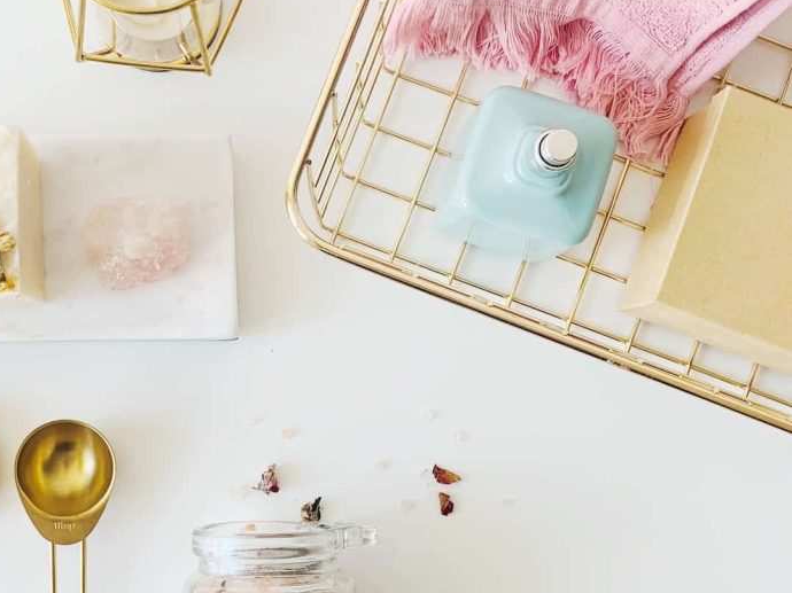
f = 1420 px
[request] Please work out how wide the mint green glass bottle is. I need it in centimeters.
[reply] 6.3
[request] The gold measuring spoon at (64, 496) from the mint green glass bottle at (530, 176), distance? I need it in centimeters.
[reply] 23.6
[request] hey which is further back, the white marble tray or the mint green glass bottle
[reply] white marble tray
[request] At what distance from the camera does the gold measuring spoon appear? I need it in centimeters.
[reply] 59.4
